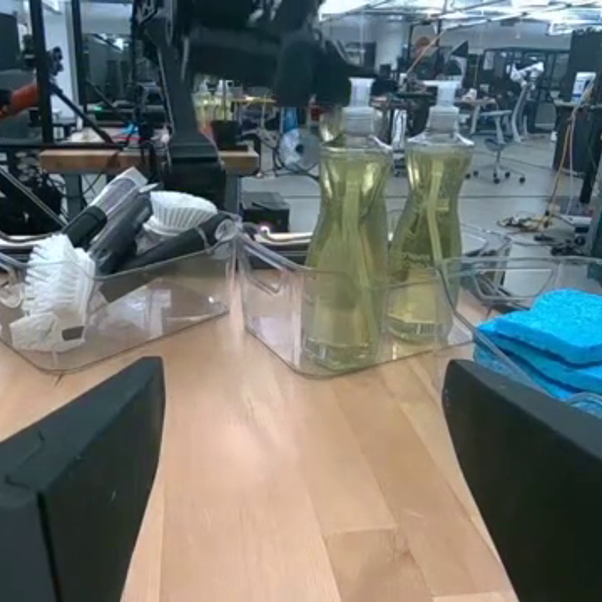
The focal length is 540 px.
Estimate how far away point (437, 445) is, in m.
0.415
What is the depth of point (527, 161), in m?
4.218
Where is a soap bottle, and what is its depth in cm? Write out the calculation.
Pixel: (343, 310)
Endpoints: (339, 370), (359, 78)
Span in the image = √((359 − 339)² + (370 − 78)²) = 293 px
Real span ≈ 26.7 cm
Depth = focal length × real span ÷ span in the image = 540 × 26.7 ÷ 293 = 49.2 cm
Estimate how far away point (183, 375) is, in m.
0.506
